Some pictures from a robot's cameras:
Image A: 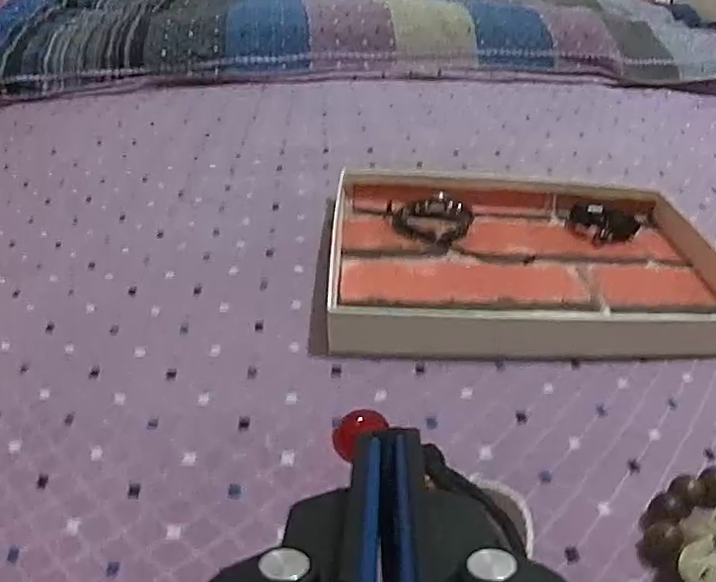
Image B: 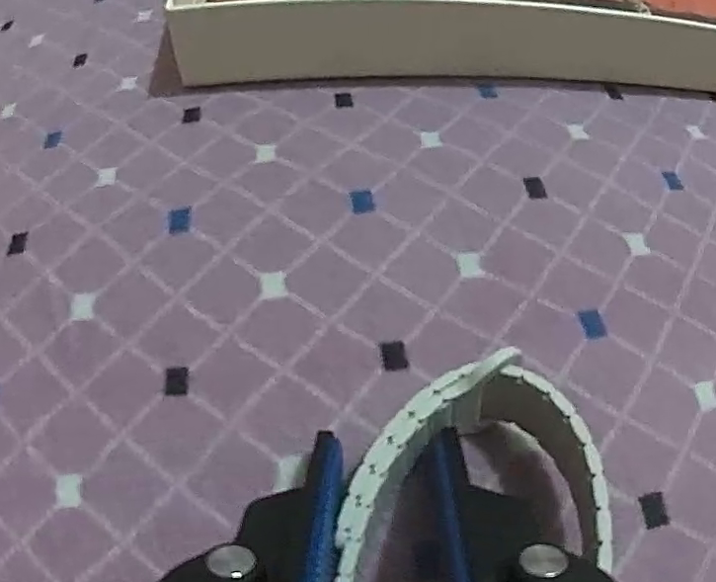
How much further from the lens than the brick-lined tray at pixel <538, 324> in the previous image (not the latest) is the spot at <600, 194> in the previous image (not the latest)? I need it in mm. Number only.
202
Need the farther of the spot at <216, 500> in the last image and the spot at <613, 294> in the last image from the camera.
spot at <613, 294> in the last image
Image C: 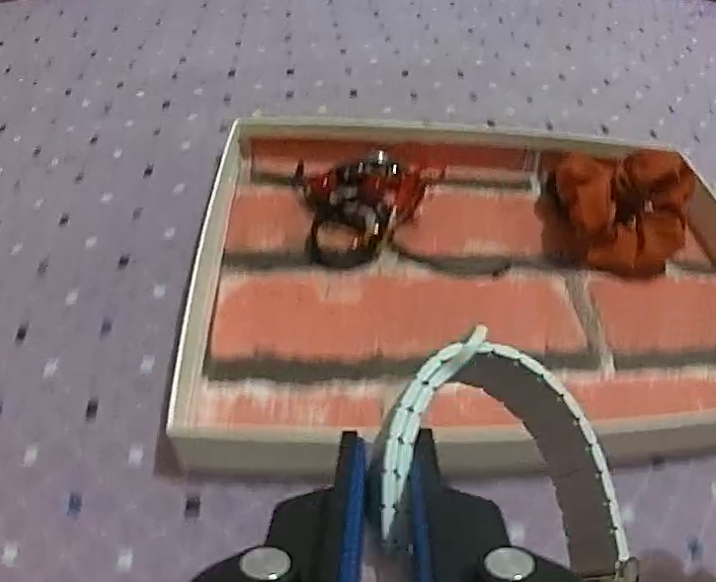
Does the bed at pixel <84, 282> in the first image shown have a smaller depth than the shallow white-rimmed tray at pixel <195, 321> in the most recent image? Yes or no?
no
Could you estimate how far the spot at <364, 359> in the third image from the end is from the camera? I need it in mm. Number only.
389
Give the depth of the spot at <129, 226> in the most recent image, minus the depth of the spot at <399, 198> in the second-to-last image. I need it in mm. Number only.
187
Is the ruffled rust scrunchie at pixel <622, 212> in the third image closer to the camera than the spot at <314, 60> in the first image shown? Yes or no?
yes
